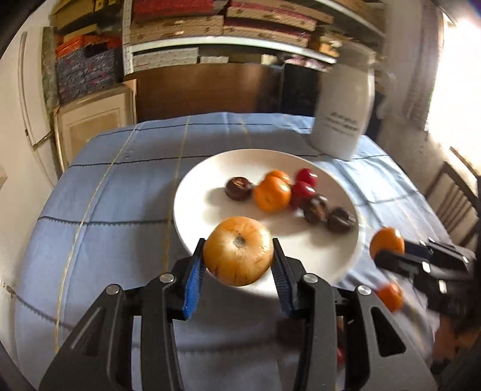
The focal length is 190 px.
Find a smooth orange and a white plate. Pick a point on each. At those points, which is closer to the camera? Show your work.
Smooth orange: pixel (271, 194), depth ≈ 23.2 cm
White plate: pixel (328, 254), depth ≈ 20.7 cm
Depths: 20.7 < 23.2
Answer: white plate
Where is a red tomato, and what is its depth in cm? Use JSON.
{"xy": [306, 175], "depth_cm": 27.0}
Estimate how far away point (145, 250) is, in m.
0.206
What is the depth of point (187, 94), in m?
0.929
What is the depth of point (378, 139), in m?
1.170
